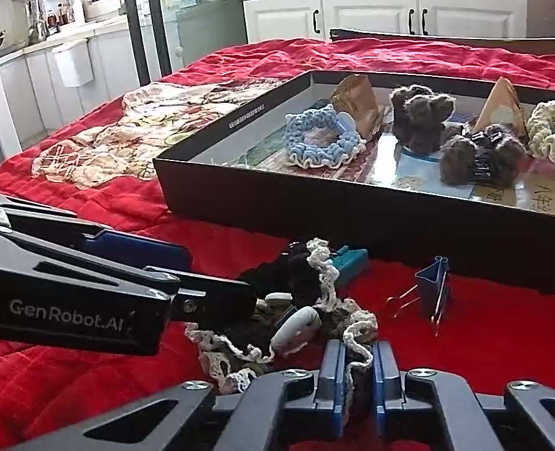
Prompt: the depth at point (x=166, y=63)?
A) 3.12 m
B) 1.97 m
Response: B

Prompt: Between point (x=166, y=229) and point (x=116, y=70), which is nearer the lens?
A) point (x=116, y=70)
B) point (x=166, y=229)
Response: B

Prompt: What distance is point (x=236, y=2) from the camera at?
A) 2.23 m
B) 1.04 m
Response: A

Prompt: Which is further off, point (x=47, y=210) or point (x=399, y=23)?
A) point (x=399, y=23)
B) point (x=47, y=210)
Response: A

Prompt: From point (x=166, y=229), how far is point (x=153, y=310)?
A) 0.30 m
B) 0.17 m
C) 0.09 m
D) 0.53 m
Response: B

